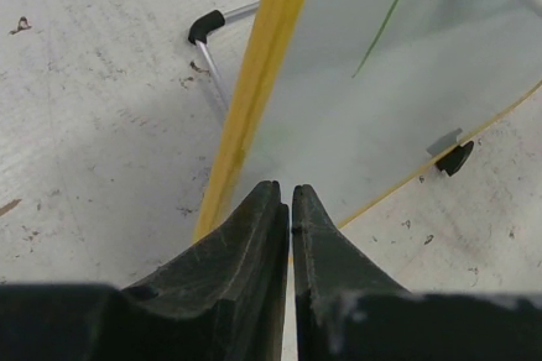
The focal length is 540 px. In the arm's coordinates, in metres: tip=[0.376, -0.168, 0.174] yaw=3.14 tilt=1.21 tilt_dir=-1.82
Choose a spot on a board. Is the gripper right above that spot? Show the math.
Board: at (397, 51)
Going straight down, the gripper lands at: (130, 227)
Offset right in the picture ≈ 0.029 m
Offset up in the picture ≈ 0.044 m
Picture right, in the arm's axes = (cos(yaw), sin(yaw)) = (cos(3.14), sin(3.14)) = (-1.000, 0.002)
Picture up, in the arm's axes = (-sin(yaw), cos(yaw)) = (-0.002, -1.000)
Move = offset right × picture right + offset up × picture up = 0.029 × (-1.000, 0.002) + 0.044 × (-0.002, -1.000) = (-0.029, -0.044) m
Goal = tip + move = (0.376, -0.168) + (-0.029, -0.044) = (0.347, -0.212) m
Distance to move = √((-0.029)² + (-0.044)²) = 0.053 m
Lined up (within 0.02 m)? 0.053 ≥ 0.02, so no
